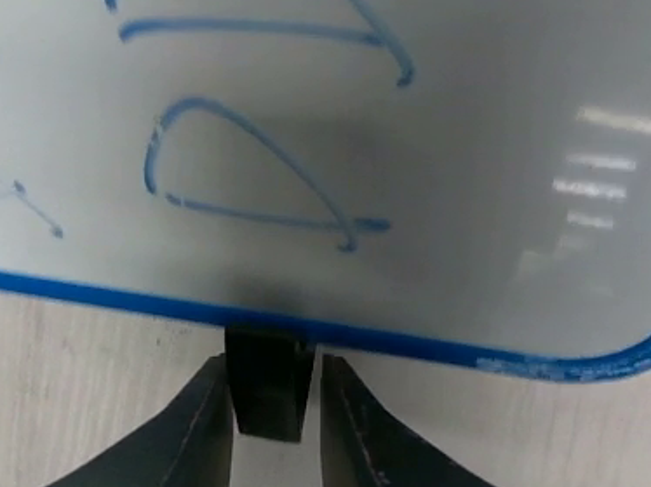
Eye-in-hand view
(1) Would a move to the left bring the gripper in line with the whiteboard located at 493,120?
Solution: no
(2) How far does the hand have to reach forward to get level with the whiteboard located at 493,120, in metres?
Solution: 0.033 m
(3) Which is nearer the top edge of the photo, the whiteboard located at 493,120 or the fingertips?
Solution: the whiteboard located at 493,120
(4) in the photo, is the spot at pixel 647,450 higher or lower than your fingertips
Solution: lower
